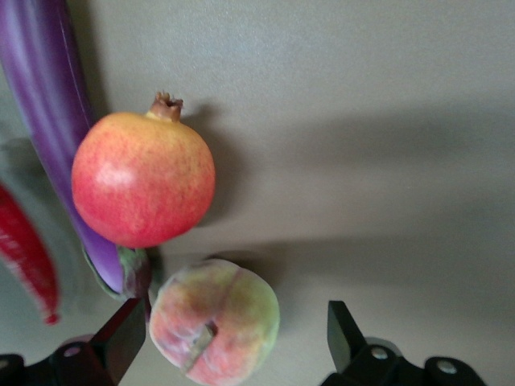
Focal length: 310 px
Reading this photo left to right like a line of text, which comes first, the fruit at (215, 297) or the eggplant? Format: JSON
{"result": "the eggplant"}

Reading the image from its top edge downward, does the eggplant come after the fruit at (215, 297)? Format: JSON
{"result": "no"}

If you tore the picture into two strips with a vertical tear separating the eggplant from the fruit at (215, 297), which strip would the fruit at (215, 297) be on, the right or left strip? Format: JSON
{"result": "right"}

